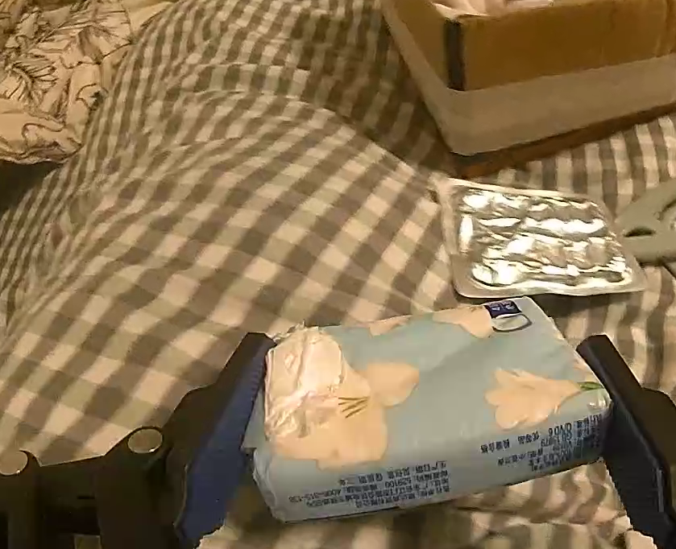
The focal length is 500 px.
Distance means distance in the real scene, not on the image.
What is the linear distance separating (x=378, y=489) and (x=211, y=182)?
14.6 cm

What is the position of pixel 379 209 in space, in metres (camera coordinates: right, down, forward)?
(0.017, -0.027, 0.206)

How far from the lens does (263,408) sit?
100mm

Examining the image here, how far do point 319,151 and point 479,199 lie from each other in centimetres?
7.8

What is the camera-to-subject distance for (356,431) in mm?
91

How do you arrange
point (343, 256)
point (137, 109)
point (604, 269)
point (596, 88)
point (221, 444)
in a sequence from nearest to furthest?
point (221, 444)
point (343, 256)
point (604, 269)
point (596, 88)
point (137, 109)

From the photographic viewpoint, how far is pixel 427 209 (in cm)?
21.9

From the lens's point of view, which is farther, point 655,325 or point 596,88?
point 596,88

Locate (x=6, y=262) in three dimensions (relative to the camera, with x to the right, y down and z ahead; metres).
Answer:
(-0.277, 0.000, 0.345)

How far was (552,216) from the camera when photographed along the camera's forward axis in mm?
218

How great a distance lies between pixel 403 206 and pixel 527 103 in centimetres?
9.4

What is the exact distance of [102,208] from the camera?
0.201 m

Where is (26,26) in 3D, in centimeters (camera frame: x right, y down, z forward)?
(-38.8, -27.1, 45.3)

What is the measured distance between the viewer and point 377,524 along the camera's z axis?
0.394 ft

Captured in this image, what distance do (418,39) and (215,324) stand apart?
19.1 cm

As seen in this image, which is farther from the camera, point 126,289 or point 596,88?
point 596,88

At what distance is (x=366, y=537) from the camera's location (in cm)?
11.6

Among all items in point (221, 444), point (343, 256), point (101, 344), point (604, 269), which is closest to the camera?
point (221, 444)

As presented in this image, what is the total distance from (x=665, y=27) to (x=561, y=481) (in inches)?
9.16

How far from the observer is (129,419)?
120 millimetres

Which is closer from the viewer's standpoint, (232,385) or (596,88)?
(232,385)

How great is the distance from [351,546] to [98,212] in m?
0.166

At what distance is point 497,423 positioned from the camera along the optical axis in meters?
0.087
